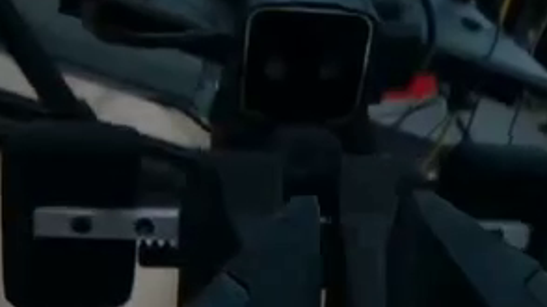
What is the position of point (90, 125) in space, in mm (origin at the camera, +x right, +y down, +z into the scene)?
(-59, -9, 197)

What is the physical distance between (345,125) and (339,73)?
0.022 m

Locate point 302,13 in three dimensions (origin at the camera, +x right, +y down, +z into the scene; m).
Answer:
(0.010, -0.047, 0.201)

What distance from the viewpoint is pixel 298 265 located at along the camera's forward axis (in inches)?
3.00

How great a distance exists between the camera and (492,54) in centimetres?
86.3

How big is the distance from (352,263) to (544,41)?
4544 millimetres

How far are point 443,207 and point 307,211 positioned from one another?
2.2 centimetres

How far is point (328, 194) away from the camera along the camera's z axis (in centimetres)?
19.1

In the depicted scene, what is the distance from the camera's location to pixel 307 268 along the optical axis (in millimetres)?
76

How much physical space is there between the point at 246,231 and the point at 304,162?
0.039 metres

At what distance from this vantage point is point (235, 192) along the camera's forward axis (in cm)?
17.8

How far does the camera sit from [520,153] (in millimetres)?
210

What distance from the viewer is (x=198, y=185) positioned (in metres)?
0.186

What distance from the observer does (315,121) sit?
0.225 metres

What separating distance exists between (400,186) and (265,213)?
0.045 metres

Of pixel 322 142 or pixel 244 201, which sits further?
pixel 322 142

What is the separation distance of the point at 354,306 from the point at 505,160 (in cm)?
9.5

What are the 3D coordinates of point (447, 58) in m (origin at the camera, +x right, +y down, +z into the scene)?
(0.246, -0.134, 0.837)

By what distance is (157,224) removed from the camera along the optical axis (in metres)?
0.199
